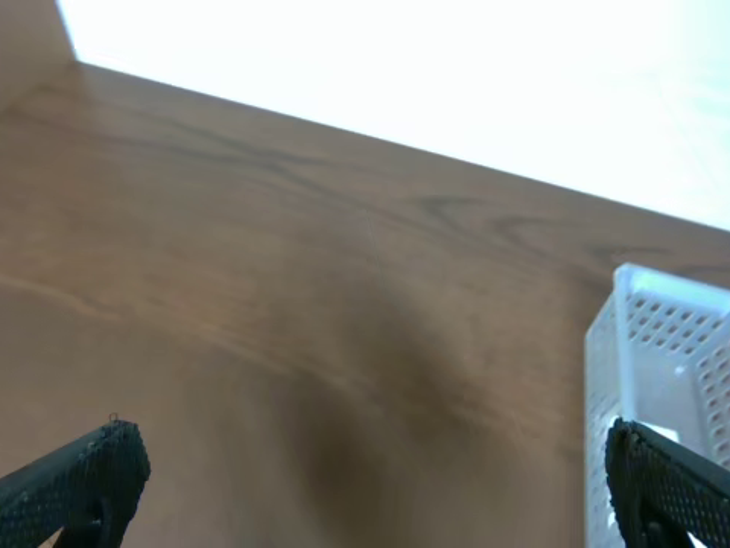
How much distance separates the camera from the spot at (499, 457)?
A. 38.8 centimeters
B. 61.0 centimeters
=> A
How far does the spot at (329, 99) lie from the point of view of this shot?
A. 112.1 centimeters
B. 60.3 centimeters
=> B
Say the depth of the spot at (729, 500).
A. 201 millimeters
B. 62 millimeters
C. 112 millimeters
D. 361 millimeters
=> B
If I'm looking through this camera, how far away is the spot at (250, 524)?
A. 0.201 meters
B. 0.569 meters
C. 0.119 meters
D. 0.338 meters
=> D
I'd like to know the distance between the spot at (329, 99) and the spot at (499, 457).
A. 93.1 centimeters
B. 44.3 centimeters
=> B
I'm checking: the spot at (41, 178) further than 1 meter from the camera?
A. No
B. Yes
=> A
